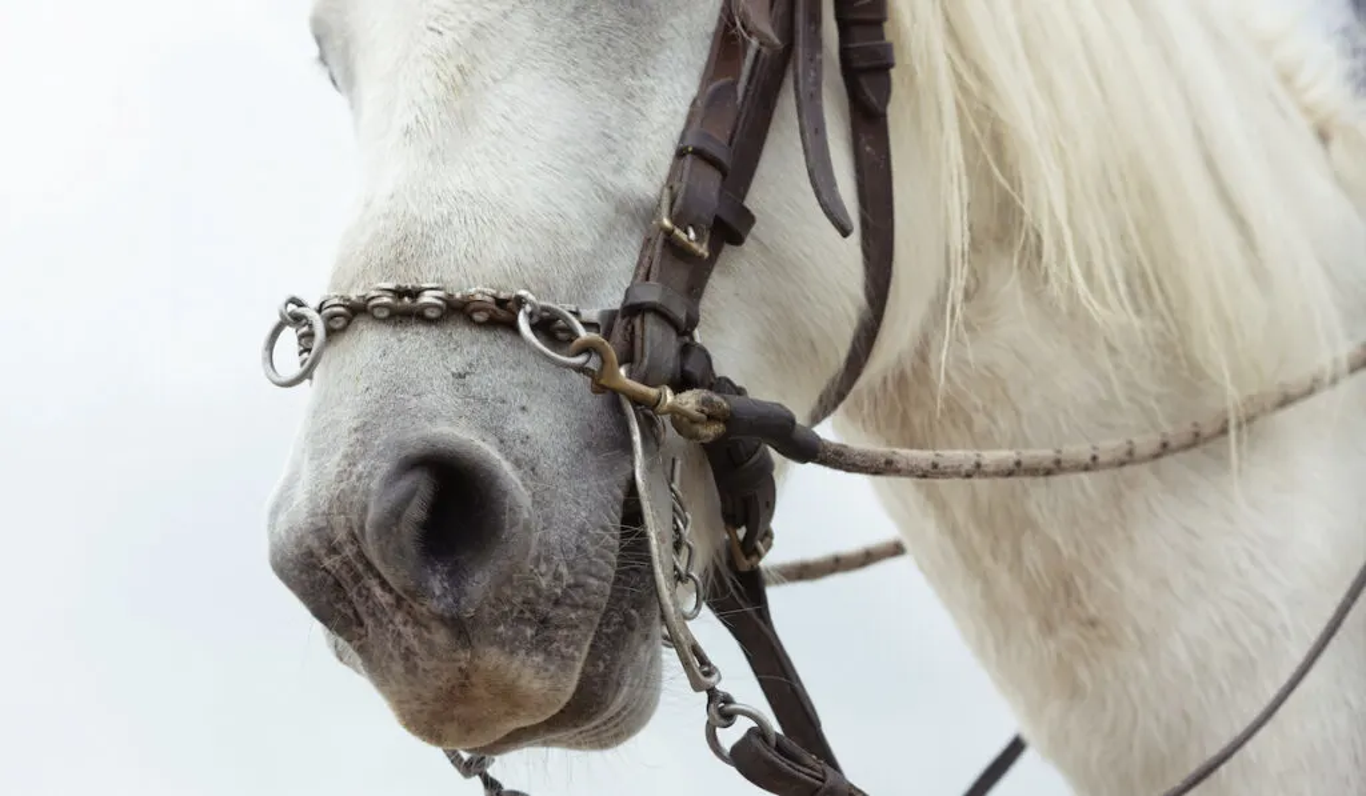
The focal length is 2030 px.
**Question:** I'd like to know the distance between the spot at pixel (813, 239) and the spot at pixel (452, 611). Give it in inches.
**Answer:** about 10.6 inches

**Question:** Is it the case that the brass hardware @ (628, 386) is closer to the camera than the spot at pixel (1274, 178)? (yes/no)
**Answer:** yes

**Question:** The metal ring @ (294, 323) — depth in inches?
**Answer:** about 35.6 inches

